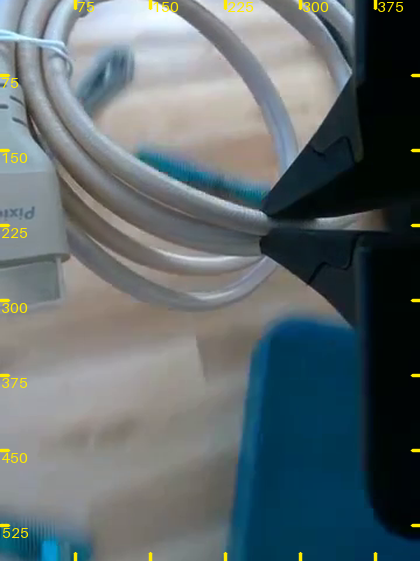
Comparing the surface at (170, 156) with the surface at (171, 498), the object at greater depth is the surface at (170, 156).
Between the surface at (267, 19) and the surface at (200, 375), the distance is 360 millimetres.
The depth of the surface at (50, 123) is 99 millimetres.
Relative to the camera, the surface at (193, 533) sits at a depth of 275 millimetres.
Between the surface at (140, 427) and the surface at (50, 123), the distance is 238 millimetres.
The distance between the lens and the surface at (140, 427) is 284 millimetres.
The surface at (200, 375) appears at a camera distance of 297 millimetres.
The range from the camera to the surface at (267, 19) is 376 millimetres.
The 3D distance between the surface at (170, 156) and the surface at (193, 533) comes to 292 millimetres.
